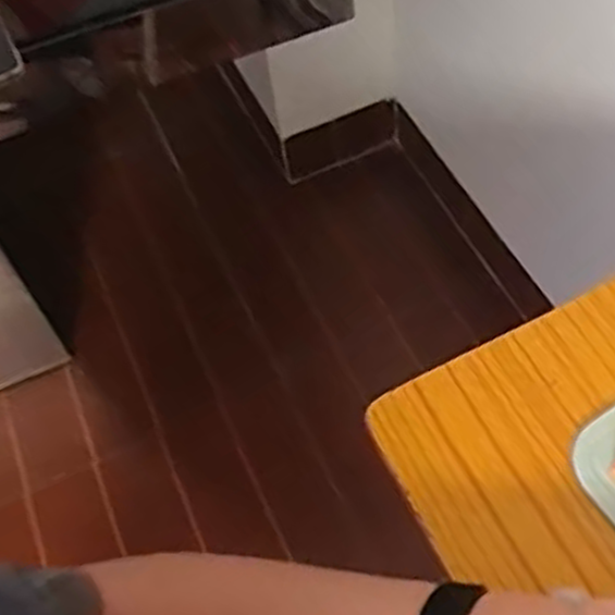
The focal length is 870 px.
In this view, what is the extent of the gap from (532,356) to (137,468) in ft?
3.284

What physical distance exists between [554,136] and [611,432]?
46.15 inches

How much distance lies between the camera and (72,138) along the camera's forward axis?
117.6cm

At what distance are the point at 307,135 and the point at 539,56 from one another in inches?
17.21

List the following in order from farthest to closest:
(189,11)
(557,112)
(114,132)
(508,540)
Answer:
1. (557,112)
2. (114,132)
3. (189,11)
4. (508,540)

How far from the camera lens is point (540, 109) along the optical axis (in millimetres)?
1539

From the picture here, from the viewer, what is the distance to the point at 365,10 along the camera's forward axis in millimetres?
1384

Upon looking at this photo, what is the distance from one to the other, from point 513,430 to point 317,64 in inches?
41.50

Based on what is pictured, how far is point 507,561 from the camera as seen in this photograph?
0.474 m

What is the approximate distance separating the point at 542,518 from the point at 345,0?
51.8cm

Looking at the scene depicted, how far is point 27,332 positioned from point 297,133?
0.551m

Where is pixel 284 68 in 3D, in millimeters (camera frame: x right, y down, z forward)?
(-37, -390, 1401)

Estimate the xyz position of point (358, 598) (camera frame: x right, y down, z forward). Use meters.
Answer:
(0.025, 0.135, 0.420)

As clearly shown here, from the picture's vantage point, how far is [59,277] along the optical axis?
136.6 centimetres

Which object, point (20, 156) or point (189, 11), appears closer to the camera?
point (189, 11)

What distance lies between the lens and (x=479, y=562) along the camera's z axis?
0.475 metres

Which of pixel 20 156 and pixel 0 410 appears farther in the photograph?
pixel 0 410

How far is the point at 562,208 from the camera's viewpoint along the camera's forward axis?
1602 mm

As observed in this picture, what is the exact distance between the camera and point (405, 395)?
0.514 metres

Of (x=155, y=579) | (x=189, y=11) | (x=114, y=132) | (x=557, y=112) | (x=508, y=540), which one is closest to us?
(x=155, y=579)

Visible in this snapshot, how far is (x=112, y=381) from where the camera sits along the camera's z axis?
140.7 cm

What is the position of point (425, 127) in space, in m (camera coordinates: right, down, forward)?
(0.217, -0.331, 1.574)
